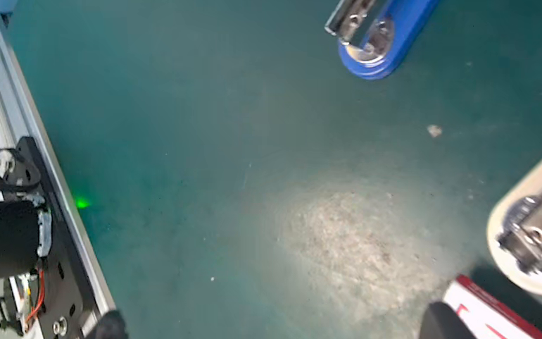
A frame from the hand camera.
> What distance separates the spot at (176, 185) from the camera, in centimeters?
35.0 centimeters.
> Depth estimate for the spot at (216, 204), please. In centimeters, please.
32.3 centimeters.
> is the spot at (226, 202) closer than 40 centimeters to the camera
Yes.
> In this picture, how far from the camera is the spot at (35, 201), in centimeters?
45.8 centimeters.
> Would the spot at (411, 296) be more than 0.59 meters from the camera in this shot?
No.
